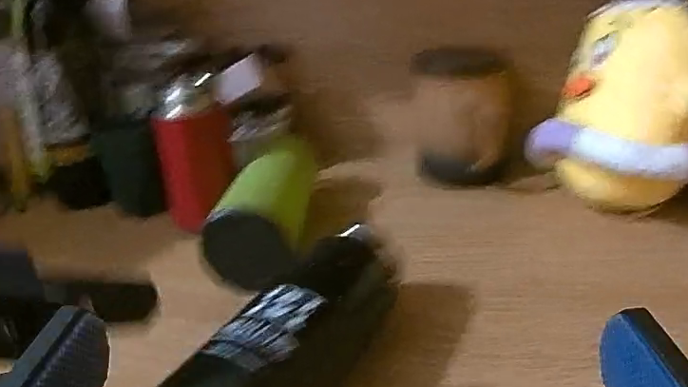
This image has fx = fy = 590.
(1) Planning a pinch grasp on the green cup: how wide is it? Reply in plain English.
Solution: Best guess: 6.3 centimetres.
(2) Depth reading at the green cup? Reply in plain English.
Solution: Looks like 38.1 centimetres.
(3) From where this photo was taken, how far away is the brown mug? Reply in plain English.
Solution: 49.8 centimetres, roughly.
